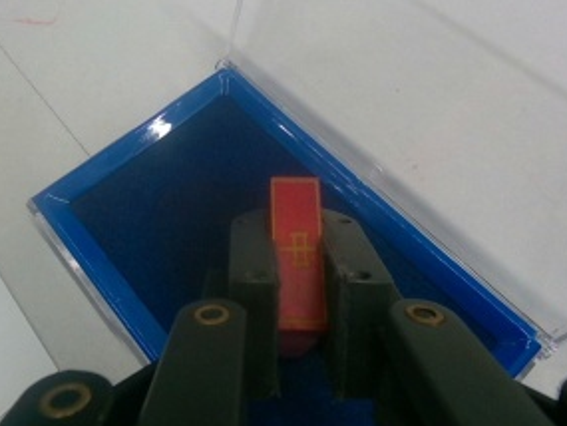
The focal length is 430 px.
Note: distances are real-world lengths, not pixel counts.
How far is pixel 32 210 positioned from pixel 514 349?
0.15 m

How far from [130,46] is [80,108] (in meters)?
0.04

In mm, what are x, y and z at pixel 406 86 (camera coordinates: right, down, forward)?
(48, -50, 176)

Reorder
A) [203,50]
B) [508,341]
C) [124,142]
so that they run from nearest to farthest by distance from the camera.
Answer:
[508,341]
[124,142]
[203,50]

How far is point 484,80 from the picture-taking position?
0.18 meters

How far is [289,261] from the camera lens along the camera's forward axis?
9.0 centimetres

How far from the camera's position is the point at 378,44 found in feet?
0.61

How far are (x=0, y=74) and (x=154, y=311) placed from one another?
13.3 cm

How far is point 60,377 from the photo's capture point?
59 mm

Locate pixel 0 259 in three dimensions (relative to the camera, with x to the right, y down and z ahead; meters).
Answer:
(-0.096, 0.016, 0.140)

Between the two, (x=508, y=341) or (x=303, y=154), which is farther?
(x=303, y=154)

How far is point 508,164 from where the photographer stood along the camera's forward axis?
162 millimetres

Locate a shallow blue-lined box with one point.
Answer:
(130, 198)

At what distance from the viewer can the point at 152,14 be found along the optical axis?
19.2 centimetres

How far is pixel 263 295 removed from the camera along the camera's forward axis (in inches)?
3.00

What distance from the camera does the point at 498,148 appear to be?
0.17 meters

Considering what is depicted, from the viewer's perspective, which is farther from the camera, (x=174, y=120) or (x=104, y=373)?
(x=174, y=120)

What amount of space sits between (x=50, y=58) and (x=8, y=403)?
137 millimetres
